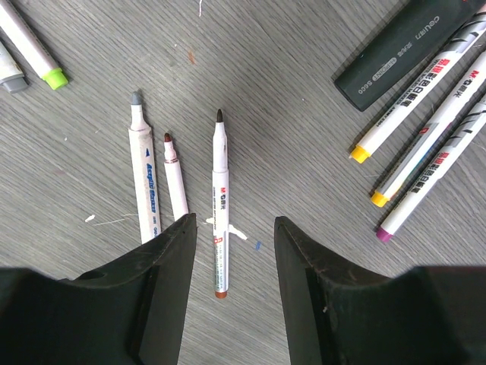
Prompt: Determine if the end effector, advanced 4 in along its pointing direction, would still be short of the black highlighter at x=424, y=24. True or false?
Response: false

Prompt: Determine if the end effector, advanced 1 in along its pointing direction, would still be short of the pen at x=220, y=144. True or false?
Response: true

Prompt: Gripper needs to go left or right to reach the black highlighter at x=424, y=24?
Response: right

